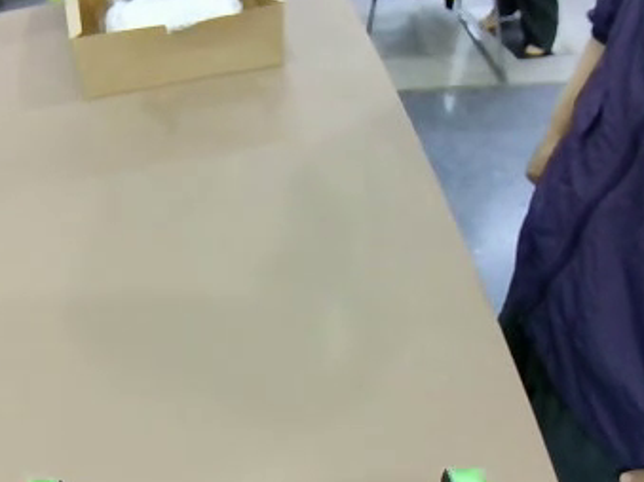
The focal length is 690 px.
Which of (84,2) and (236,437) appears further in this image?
(84,2)

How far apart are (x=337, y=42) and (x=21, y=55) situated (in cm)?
41.2

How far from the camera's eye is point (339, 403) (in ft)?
1.712

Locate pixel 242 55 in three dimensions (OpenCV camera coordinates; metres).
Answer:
(-0.090, -0.218, 0.788)

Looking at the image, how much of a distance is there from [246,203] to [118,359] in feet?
0.660

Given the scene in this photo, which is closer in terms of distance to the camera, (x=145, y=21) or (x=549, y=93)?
(x=145, y=21)

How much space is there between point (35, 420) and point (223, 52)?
1.533 ft

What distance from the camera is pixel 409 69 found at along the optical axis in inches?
94.14

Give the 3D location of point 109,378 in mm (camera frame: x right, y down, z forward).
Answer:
(-169, 109, 527)

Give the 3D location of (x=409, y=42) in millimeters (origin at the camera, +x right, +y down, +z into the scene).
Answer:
(334, -738, 2502)

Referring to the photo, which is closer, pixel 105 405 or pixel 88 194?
pixel 105 405

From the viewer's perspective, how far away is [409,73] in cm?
237.1

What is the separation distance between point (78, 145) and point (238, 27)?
0.222 m

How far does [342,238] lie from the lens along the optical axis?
634 millimetres

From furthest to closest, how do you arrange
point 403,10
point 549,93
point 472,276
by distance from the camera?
point 403,10 > point 549,93 > point 472,276

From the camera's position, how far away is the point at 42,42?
850mm

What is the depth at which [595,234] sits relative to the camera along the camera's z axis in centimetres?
61.4

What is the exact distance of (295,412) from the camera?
20.27 inches

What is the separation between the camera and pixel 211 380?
531 mm

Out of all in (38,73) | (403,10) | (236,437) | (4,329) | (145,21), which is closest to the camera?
(236,437)

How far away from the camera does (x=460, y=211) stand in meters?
1.939

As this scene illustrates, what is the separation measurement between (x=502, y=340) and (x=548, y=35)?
2190 millimetres

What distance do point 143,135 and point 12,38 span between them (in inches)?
12.48
